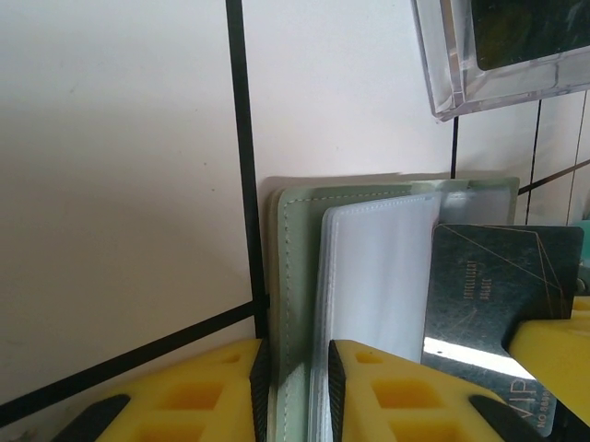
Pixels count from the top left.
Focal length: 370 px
Laterally, the dark grey card at pixel (498, 286) lies away from the gripper tips by 74 millimeters to the right.
Counting only the direction the gripper points, the dark grey card at pixel (498, 286) is ahead of the jaw tips by 40 millimeters.
